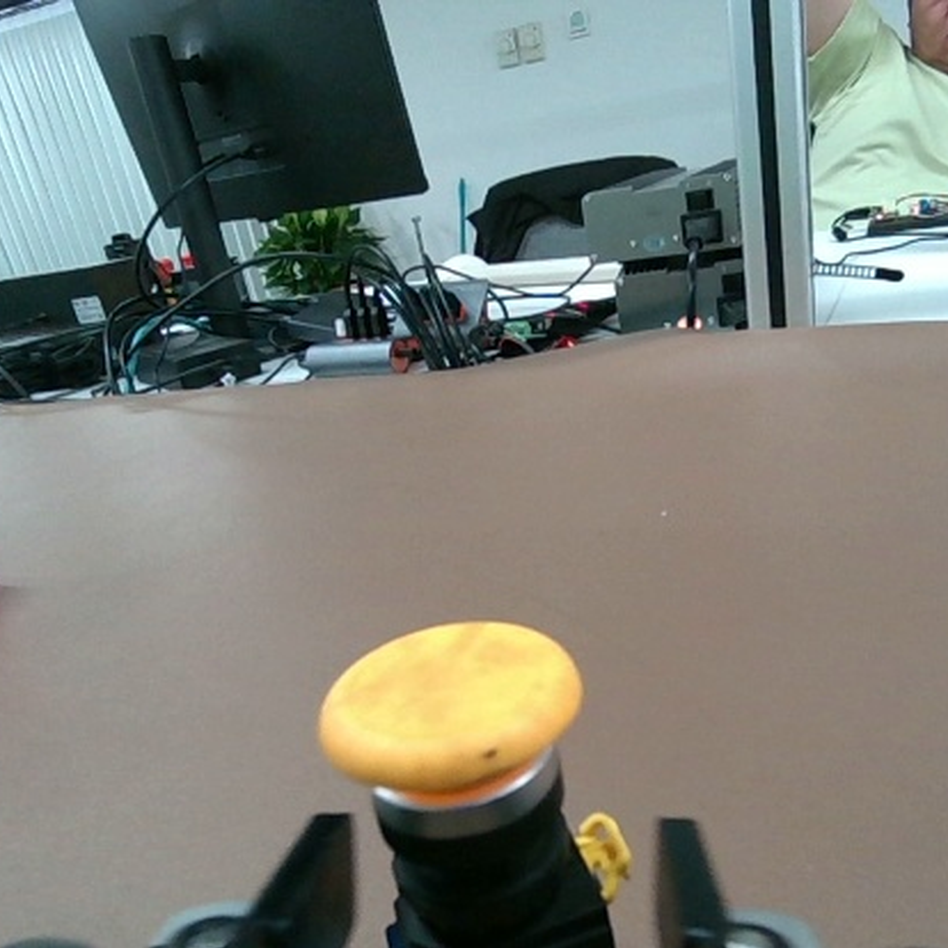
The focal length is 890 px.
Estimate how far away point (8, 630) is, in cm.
36.6
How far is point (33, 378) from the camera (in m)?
0.998
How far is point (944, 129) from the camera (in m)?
1.413
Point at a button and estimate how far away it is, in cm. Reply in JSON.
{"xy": [461, 756], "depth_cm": 11.6}
